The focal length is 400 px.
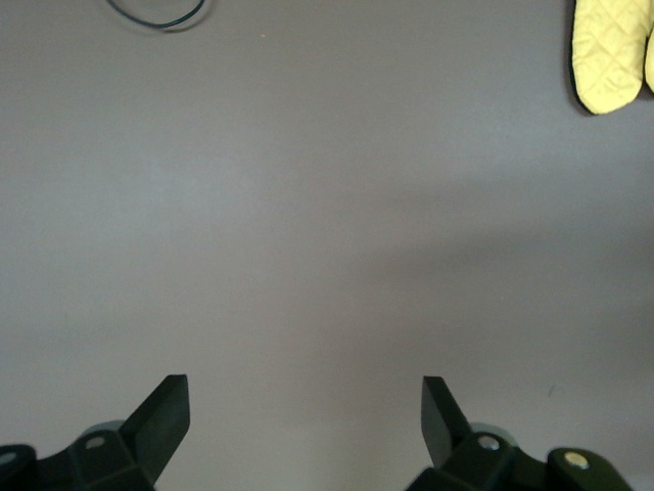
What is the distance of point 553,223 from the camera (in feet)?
1.921

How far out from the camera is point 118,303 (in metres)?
0.576

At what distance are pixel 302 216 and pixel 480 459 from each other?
484 mm

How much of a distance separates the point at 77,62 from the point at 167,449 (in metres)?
0.578

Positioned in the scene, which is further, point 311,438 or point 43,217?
point 311,438

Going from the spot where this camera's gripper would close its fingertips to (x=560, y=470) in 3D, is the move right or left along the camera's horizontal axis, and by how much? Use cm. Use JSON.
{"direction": "right", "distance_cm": 6.6}

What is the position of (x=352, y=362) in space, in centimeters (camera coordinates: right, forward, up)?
(3.3, 60.4, -17.2)

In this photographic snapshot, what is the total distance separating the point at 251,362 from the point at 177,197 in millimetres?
265

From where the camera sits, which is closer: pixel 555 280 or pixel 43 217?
pixel 43 217

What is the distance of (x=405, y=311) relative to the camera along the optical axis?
0.595m

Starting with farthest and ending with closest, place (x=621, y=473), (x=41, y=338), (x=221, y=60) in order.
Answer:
(x=621, y=473) > (x=41, y=338) > (x=221, y=60)

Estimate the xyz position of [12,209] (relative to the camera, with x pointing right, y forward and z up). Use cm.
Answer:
(-44.4, 54.9, 5.7)

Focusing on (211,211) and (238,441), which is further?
(238,441)

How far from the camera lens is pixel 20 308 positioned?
571 millimetres

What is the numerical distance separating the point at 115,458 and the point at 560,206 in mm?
634

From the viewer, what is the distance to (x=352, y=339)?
59.8 cm

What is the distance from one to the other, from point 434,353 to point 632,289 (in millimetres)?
321

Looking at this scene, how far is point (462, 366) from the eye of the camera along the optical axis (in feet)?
2.013

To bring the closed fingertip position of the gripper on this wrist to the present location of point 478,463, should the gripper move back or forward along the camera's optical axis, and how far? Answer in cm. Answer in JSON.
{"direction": "back", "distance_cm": 6.6}

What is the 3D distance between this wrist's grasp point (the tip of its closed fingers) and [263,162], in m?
0.440

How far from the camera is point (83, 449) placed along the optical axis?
10.4 centimetres

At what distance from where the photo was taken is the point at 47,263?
1.846ft

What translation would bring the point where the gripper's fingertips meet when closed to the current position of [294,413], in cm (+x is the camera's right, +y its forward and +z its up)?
(-4.5, 44.9, -19.2)

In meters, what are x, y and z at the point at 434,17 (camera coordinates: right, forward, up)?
(0.143, 0.535, 0.316)

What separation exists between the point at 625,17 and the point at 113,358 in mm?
867

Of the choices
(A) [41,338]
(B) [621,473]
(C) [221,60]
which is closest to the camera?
(C) [221,60]

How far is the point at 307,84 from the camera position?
541 millimetres
